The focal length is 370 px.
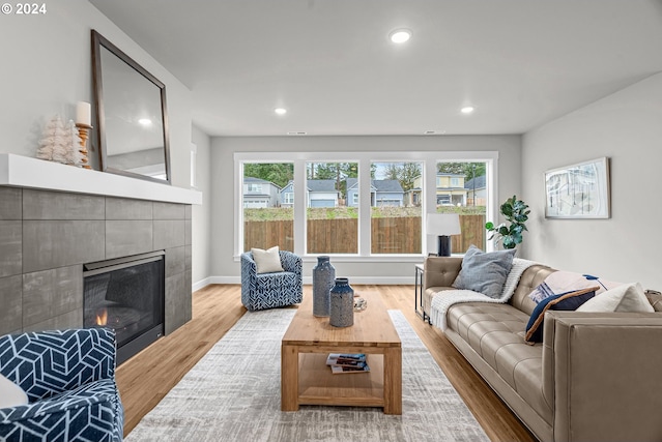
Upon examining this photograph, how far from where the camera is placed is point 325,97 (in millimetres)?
4160

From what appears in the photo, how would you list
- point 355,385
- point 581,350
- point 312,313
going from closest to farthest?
1. point 581,350
2. point 355,385
3. point 312,313

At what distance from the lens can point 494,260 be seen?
342cm

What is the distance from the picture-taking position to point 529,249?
19.3 feet

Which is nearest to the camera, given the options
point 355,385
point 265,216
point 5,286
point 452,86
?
point 5,286

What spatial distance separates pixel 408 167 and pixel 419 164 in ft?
0.60

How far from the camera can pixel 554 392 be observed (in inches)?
61.6

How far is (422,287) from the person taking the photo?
4.08 metres

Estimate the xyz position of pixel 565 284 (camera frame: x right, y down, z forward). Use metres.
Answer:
(1.61, 0.43, 2.51)

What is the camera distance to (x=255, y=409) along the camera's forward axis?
2.13 m

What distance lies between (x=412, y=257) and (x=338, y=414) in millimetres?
4310

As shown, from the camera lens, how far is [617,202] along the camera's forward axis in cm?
404

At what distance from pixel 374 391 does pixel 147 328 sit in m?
2.12

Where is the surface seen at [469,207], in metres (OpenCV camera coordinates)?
(2.36, -0.23, 6.22)

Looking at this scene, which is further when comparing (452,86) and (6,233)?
(452,86)

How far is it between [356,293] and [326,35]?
2.16m

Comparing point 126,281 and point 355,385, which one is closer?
point 355,385

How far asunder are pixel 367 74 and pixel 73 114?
2428mm

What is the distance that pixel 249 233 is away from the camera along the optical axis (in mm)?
6229

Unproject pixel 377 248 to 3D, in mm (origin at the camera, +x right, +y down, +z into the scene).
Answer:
(792, 475, 6212)

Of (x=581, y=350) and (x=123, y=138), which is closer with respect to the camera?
(x=581, y=350)

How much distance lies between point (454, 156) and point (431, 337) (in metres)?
3.63

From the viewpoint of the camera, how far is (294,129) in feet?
18.5
